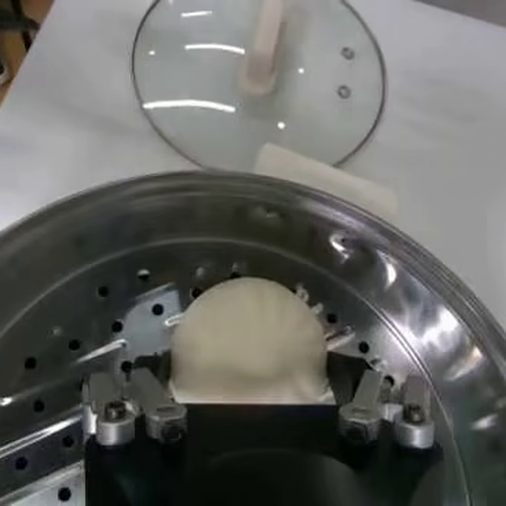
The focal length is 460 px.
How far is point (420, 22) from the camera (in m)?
0.56
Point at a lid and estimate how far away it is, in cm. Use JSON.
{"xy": [257, 70], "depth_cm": 44.1}
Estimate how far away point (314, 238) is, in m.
0.26
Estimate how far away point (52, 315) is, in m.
0.26
